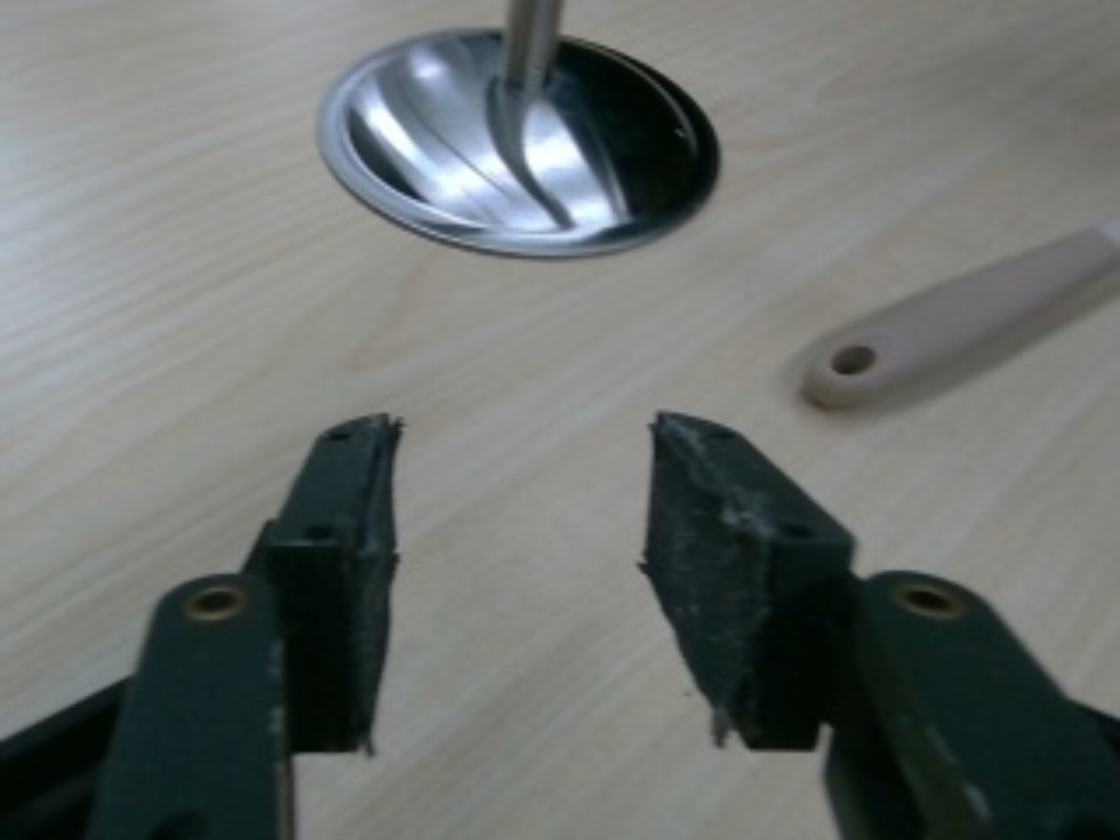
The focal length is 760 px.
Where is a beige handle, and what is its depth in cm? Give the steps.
Pixel: (943, 323)
Edge pixels: (946, 284), (974, 345)
Apparent size = √((974 − 946)² + (345 − 284)²) = 67 px
Physical size ≈ 1.9 cm
Depth = focal length × physical size ÷ apparent size = 760 × 1.9 ÷ 67 = 21.6 cm
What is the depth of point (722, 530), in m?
0.079
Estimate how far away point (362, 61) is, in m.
0.292
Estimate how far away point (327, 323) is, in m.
0.211
